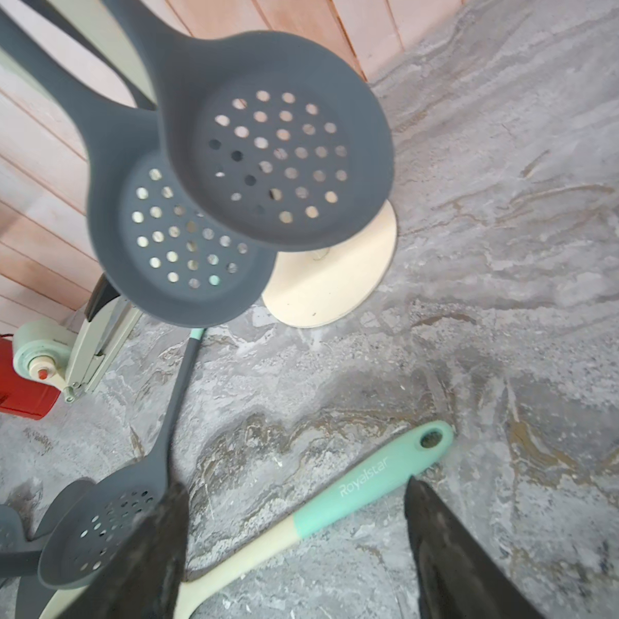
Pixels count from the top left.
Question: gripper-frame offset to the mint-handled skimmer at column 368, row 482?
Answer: right: 3.7 cm, down: 8.7 cm, forward: 7.4 cm

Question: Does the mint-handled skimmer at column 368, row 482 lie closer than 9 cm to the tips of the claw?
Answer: no

